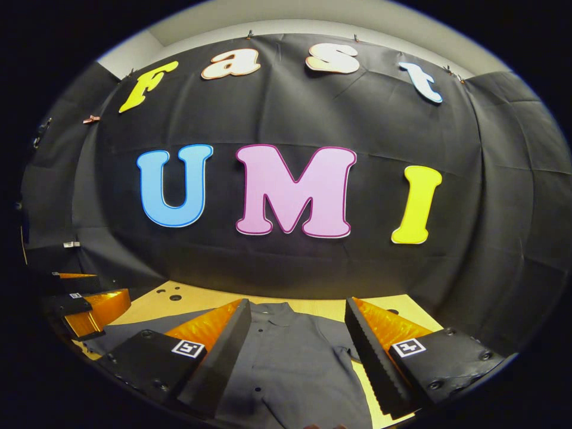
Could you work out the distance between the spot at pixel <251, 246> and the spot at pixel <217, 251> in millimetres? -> Around 129 mm.
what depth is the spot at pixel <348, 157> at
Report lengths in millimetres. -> Around 538 mm.
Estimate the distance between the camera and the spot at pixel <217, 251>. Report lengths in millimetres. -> Around 626 mm.
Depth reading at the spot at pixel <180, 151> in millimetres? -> Around 542 mm.
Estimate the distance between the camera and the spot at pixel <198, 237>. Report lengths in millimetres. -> Around 611 mm.
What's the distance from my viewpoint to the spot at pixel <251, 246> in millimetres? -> Around 607 mm.
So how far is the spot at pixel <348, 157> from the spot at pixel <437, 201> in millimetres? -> Around 395 mm.
